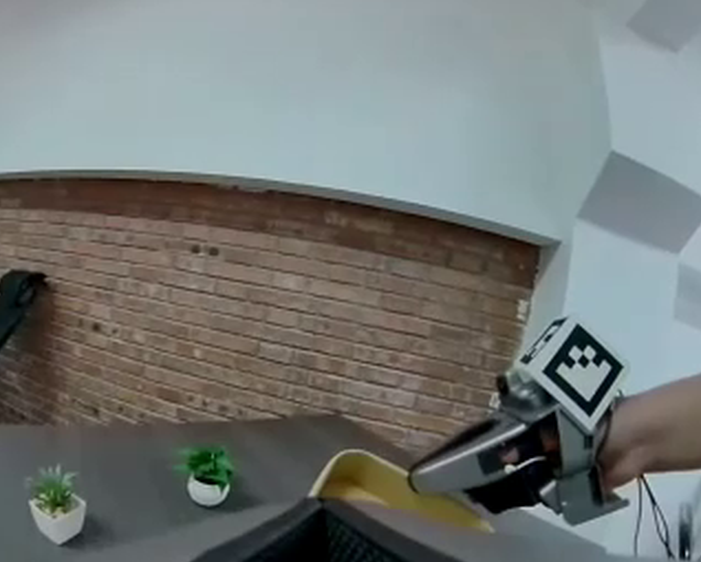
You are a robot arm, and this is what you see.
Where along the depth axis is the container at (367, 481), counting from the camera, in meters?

about 0.255 meters

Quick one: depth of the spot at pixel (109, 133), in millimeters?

about 1012 millimeters

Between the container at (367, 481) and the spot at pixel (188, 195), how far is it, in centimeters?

about 115.7 centimeters

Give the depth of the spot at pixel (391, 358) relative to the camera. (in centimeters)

about 104.3 centimeters

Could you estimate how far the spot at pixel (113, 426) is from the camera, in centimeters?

about 54.7 centimeters

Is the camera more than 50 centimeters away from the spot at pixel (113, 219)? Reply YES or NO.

YES

